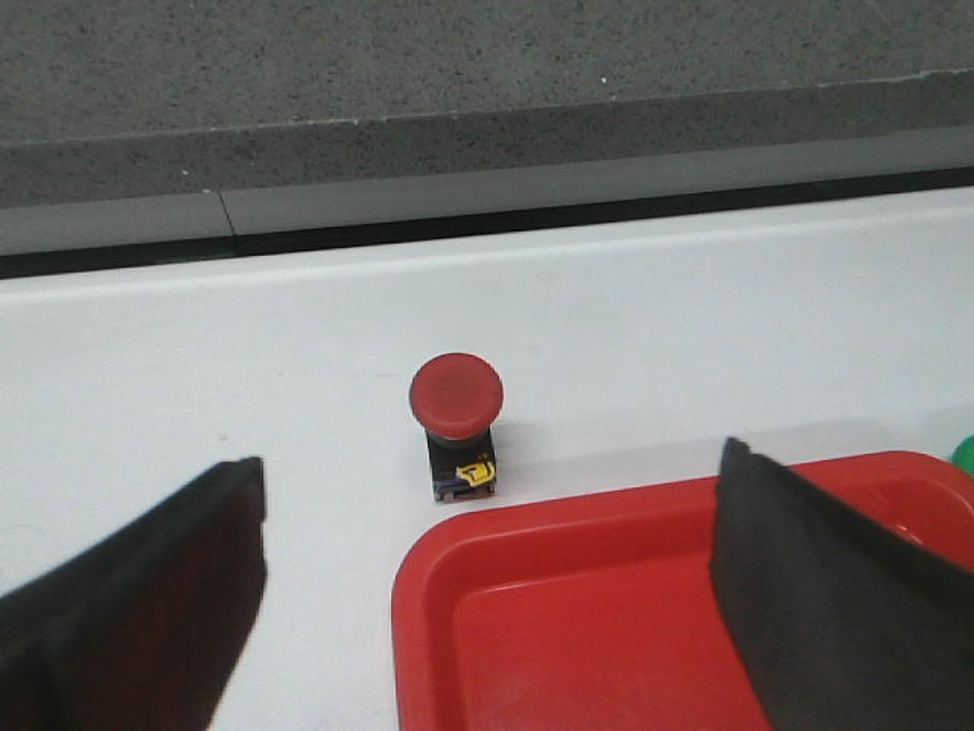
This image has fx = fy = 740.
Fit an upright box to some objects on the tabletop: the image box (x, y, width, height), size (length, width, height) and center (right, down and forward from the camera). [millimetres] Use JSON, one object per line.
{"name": "small bottle with red cap", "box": [409, 353, 95, 148], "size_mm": [40, 36, 75], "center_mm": [-13, 33, 332]}

